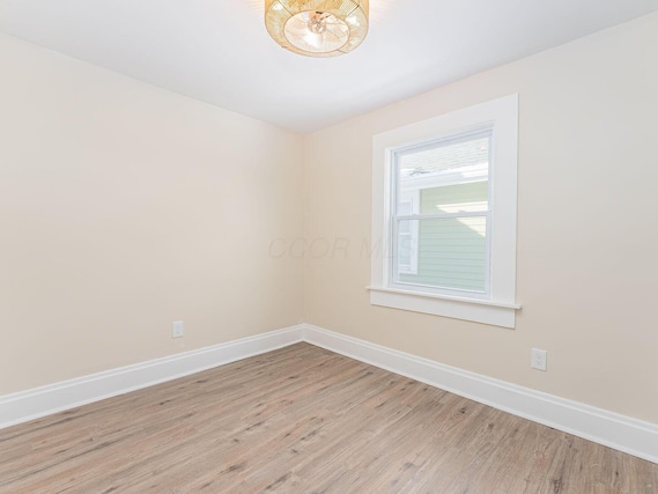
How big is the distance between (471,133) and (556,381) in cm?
180

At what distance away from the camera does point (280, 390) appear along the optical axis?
244cm

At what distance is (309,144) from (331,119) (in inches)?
19.5

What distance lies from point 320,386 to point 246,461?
0.91 meters

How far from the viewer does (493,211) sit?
220 cm

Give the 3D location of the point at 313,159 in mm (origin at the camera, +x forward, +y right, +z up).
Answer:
(3541, -159, 986)

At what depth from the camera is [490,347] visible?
2.19m

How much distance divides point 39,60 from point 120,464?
8.09 ft

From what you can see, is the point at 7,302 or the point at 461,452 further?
the point at 7,302

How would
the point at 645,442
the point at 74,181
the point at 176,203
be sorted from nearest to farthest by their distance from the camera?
1. the point at 645,442
2. the point at 74,181
3. the point at 176,203

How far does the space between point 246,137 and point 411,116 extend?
5.18 feet

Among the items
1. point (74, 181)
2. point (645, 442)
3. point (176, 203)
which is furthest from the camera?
point (176, 203)

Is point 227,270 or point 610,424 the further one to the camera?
point 227,270

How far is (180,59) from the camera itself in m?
2.19

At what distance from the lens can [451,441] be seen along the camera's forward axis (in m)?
1.79

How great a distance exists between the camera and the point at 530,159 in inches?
79.9

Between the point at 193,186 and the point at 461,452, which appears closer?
the point at 461,452

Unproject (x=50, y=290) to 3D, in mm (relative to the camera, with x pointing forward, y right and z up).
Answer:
(2142, -1820, -288)

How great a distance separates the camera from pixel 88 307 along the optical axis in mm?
2286

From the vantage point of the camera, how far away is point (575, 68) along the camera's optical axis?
6.07 ft

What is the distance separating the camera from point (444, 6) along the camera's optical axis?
1.62 m

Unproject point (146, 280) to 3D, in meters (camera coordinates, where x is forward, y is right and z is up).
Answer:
(2.55, -1.43, -0.26)

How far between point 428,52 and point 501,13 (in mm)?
453
